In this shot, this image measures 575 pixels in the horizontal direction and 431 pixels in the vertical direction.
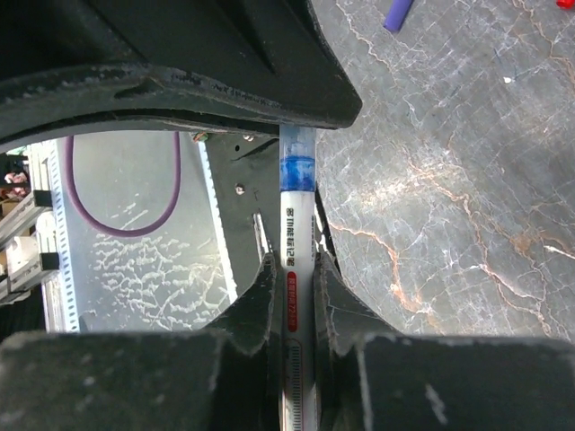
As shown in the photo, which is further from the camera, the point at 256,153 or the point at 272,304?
the point at 256,153

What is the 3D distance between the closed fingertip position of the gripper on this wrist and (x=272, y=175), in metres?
0.222

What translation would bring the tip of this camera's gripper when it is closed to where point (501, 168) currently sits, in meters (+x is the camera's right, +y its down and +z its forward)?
(0.133, -0.048, 0.095)

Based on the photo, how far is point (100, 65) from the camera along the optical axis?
0.070m

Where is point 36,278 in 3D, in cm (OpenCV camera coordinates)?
(-41.6, 10.5, 66.0)

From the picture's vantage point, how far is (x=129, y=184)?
518 mm

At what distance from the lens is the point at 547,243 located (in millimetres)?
228

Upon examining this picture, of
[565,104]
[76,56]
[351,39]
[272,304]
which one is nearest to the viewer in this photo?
[76,56]

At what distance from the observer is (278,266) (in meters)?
0.125

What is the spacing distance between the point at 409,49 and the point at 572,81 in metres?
0.111

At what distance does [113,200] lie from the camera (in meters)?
0.542

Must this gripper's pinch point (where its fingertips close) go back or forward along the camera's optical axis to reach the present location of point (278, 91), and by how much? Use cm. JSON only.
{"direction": "back", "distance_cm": 4.1}

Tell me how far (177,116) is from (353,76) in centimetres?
24.3

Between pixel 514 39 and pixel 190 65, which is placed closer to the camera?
pixel 190 65

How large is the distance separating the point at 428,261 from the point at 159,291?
32.5 centimetres

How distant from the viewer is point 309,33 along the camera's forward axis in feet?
0.391

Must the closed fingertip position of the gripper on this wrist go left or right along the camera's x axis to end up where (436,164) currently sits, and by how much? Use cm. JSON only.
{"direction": "right", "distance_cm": 10.0}

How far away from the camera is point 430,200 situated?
0.273 metres

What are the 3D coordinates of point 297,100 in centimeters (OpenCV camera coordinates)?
(0.3, -3.4, 11.4)

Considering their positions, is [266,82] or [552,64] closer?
[266,82]

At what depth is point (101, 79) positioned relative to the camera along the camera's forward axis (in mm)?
71

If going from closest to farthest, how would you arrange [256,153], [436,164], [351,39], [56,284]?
1. [436,164]
2. [351,39]
3. [256,153]
4. [56,284]

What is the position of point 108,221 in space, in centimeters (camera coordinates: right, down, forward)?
(-24.8, 0.8, 55.0)

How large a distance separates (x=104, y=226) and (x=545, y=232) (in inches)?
20.31

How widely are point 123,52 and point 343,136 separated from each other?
10.30 inches

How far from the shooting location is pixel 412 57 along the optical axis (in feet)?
0.932

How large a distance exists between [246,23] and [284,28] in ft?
0.049
